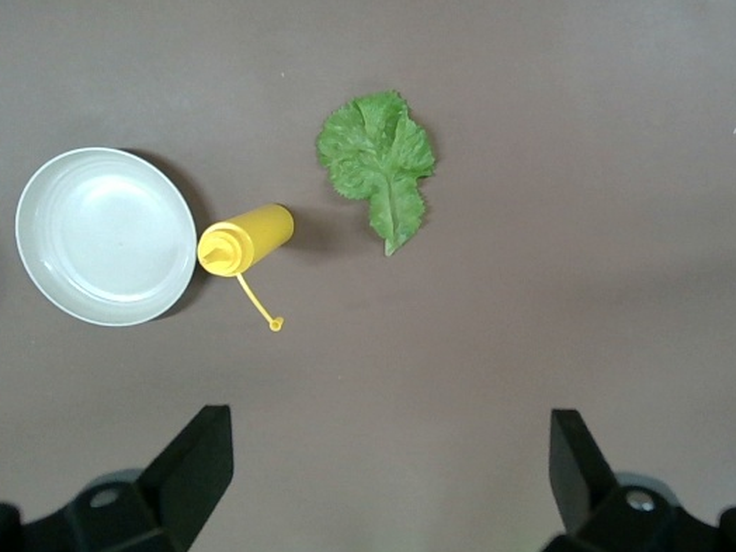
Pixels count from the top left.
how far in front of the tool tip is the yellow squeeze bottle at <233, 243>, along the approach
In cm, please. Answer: 30.6
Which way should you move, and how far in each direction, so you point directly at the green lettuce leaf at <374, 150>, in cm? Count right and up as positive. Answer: [-4.6, +8.8]
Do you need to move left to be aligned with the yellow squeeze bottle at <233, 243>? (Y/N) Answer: Y
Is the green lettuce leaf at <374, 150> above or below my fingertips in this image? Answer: above
